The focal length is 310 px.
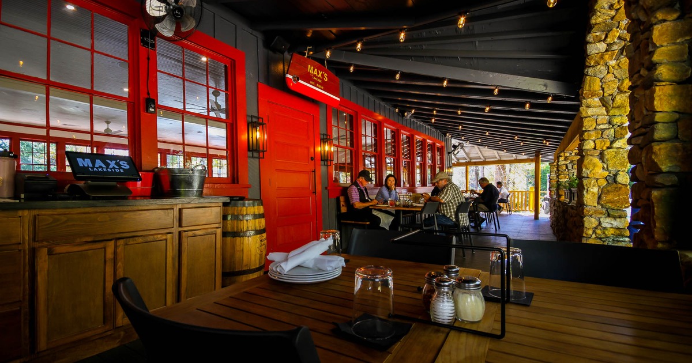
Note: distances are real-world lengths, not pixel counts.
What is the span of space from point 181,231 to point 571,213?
498 cm

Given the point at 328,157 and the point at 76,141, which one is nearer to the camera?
the point at 76,141

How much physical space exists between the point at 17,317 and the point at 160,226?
870 millimetres

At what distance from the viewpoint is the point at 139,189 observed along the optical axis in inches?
110

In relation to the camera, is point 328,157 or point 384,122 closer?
point 328,157

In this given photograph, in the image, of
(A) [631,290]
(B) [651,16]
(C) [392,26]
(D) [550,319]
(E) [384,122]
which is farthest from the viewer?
(E) [384,122]

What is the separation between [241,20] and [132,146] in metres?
2.14

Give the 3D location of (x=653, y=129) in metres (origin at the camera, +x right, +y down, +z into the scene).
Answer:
(1.91, -0.32, 1.93)

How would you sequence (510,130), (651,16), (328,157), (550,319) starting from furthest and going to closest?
(510,130) → (328,157) → (651,16) → (550,319)

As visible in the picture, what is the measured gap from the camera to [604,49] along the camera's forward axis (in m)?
3.38

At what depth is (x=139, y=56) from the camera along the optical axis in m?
2.92

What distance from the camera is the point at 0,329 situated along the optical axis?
5.46ft

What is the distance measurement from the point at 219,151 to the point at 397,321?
3.36 metres

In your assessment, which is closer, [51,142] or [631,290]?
[631,290]

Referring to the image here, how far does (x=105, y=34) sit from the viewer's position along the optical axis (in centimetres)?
281

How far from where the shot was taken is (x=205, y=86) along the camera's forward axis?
3.59m

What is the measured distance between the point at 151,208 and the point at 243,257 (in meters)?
0.89

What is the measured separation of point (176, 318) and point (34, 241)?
1.59 meters

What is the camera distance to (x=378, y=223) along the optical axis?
17.2ft

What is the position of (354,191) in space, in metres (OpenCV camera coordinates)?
(0.16, 0.17, 5.51)

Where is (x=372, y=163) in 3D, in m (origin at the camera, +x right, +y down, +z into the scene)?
(0.61, -0.42, 7.12)

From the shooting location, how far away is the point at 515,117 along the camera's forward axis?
754 centimetres

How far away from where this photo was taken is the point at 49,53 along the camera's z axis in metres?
2.46
